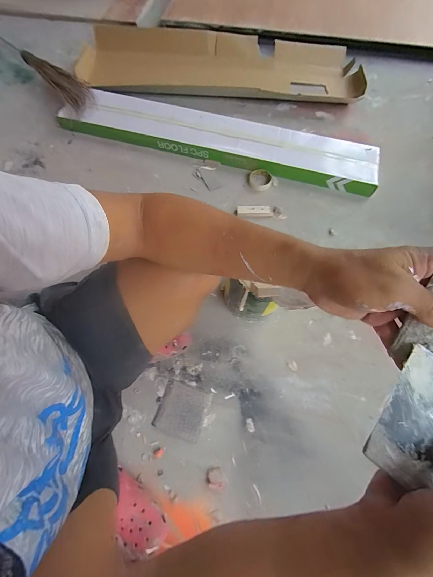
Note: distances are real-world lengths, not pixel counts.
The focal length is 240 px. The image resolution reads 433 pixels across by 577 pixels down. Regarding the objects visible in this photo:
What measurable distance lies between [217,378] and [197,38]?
1.630 meters

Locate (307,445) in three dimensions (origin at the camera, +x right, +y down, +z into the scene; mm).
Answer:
(218, 376, 580)

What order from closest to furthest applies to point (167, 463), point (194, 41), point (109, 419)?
point (109, 419) < point (167, 463) < point (194, 41)

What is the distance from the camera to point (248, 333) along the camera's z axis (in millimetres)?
683

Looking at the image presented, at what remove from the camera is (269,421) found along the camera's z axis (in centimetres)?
60.4

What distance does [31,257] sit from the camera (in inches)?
7.24

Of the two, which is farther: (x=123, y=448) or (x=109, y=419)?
(x=123, y=448)

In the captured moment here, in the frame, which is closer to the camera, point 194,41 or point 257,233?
point 257,233

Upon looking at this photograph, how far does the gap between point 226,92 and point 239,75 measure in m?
0.335

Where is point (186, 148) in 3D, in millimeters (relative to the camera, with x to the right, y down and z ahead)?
(-118, -544, 937)

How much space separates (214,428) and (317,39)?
6.181ft

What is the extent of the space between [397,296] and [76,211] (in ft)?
0.872

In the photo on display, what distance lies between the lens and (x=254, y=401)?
0.620 meters

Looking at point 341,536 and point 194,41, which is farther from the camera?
point 194,41

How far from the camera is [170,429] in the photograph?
592mm

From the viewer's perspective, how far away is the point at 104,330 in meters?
0.362

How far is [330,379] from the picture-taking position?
646mm

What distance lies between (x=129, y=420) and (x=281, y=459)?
1.235 ft

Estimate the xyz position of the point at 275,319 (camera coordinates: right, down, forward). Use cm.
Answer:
(17.2, 9.2, 70.4)

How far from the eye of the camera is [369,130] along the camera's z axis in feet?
3.646

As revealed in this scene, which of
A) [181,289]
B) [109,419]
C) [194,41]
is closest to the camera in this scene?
[181,289]

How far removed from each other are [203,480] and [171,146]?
108.2 centimetres

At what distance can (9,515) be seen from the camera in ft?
0.626
